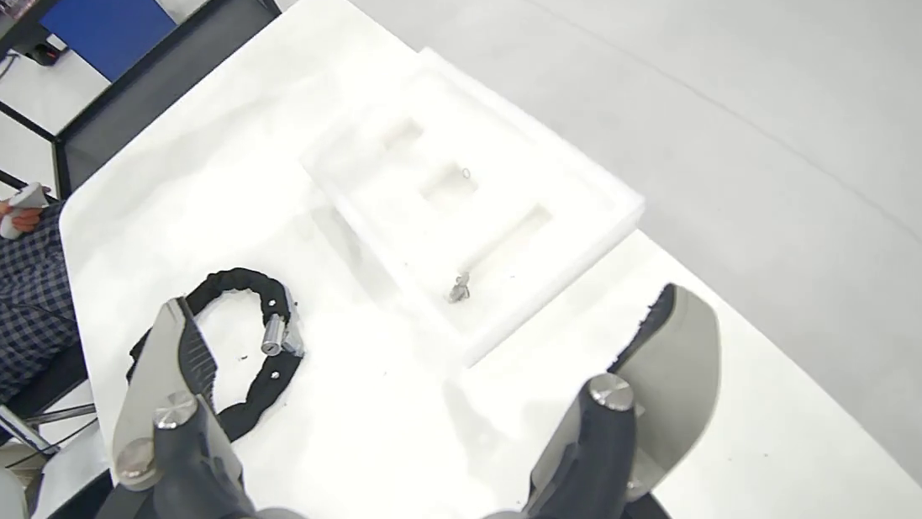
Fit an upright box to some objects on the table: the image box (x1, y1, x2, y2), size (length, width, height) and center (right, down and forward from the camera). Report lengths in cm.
white foam tray: [303, 50, 644, 366]; [29.7, 20.0, 4.1]; [-1.0, -7.0, 40.6] cm

